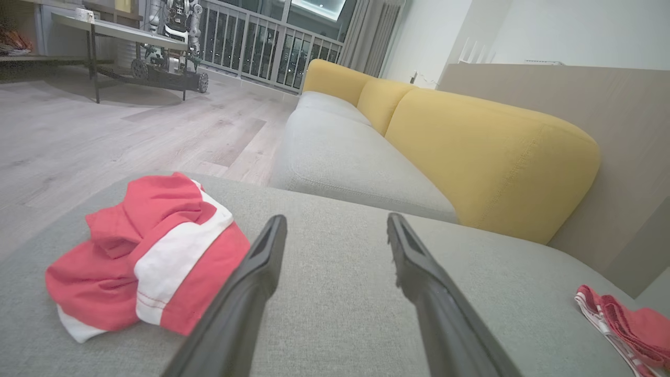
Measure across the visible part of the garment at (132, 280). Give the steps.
True size ≈ 18.0 cm
Edges: (92, 335), (201, 188)
Size in pixels = √((201 - 92)² + (335 - 188)²) = 183 px
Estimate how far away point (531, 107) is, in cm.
103.0
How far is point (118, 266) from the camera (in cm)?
20.0
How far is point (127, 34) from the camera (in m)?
1.544
